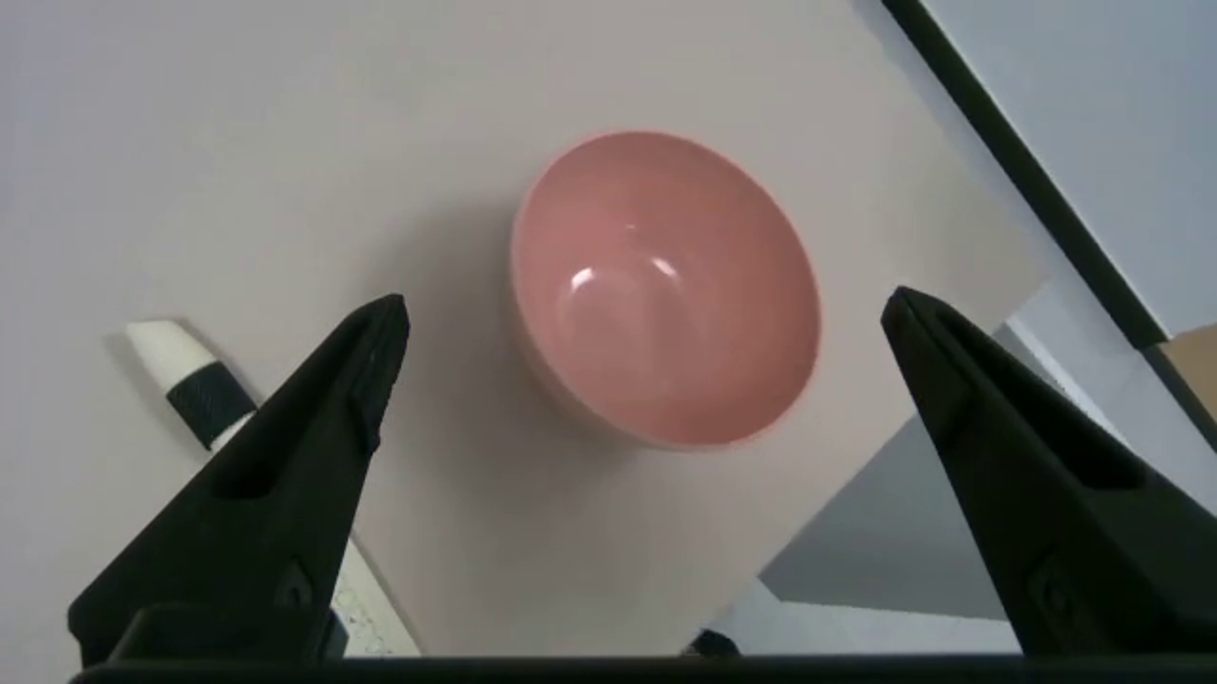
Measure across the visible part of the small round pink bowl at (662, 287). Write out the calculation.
Real span: about 15.0 cm
Opposite edges: (558, 162), (773, 420)
Apparent span = sqrt((773 - 558)^2 + (420 - 162)^2) = 336 px
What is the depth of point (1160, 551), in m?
0.07
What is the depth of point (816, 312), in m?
0.29
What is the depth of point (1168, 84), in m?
1.37
